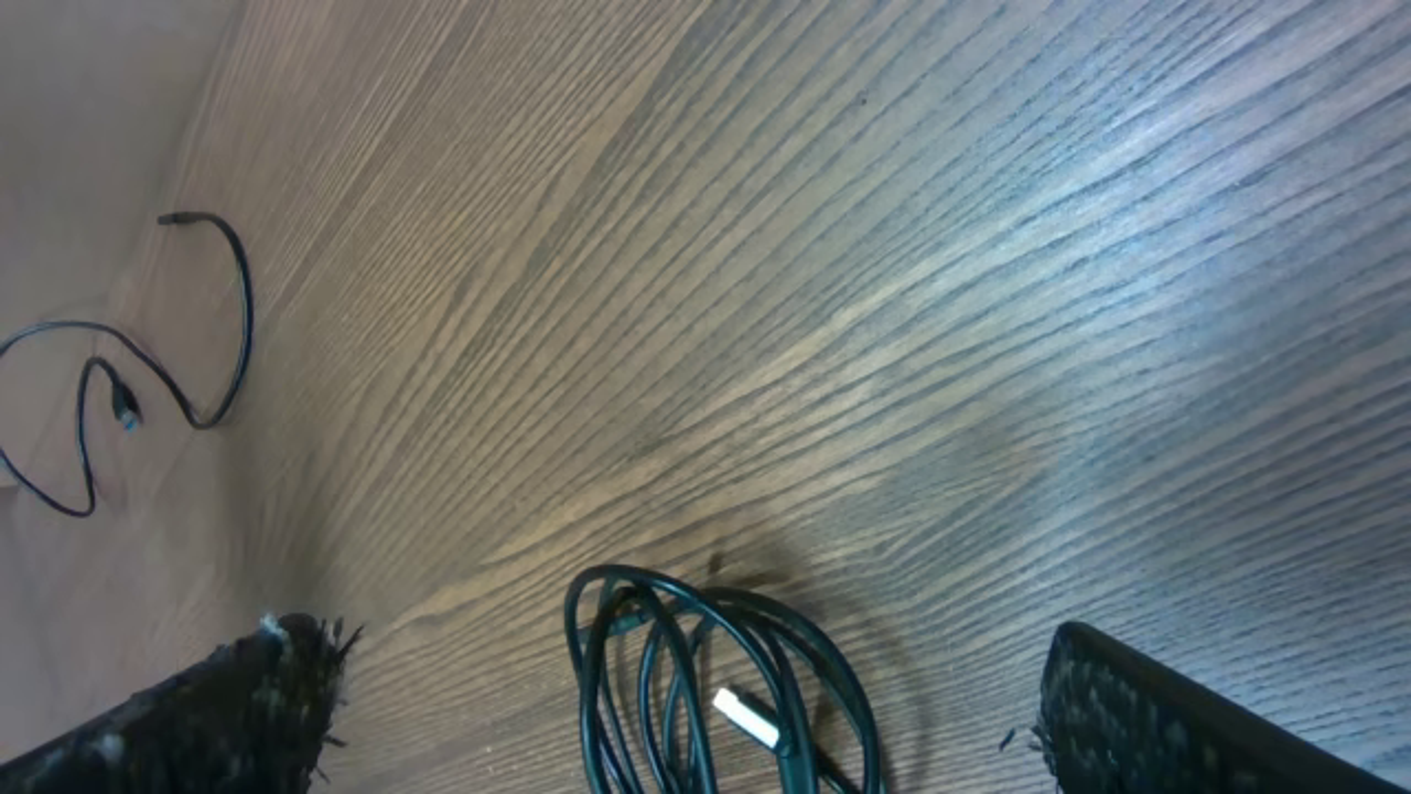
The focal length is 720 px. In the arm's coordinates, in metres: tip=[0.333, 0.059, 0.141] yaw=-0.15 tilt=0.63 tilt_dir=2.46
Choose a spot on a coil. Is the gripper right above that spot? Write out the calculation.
Coil: at (711, 676)
Where the gripper would land: (964, 456)
Error right in the picture ≈ -0.093 m
Error up in the picture ≈ -0.101 m
Picture right, in the arm's axes = (cos(yaw), sin(yaw)) = (cos(-0.15), sin(-0.15)) = (0.989, -0.149)
Picture up, in the arm's axes = (-sin(yaw), cos(yaw)) = (0.149, 0.989)
Move = error right · picture right + error up · picture up = -0.093 · (0.989, -0.149) + (-0.101) · (0.149, 0.989) = (-0.107, -0.086) m
New position = tip + move = (0.333, 0.059) + (-0.107, -0.086) = (0.226, -0.027) m
Length of the move = √((-0.107)² + (-0.086)²) = 0.137 m
Lined up (within 0.02 m)? 0.137 ≥ 0.02, so no
